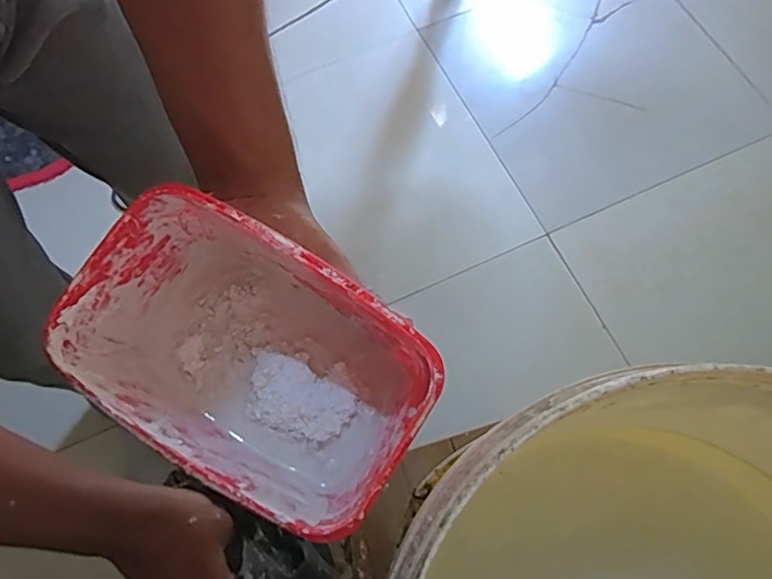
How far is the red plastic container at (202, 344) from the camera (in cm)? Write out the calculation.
Opposite edges: (85, 260), (399, 463)
Actual span: about 17.4 cm
Span in pixels = sqrt((399 - 85)^2 + (463 - 260)^2) = 374 px
Focal length: about 580 px
Distance from the camera = focal length * actual span / span in pixels = 580 * 17.4 / 374 = 27.0 cm
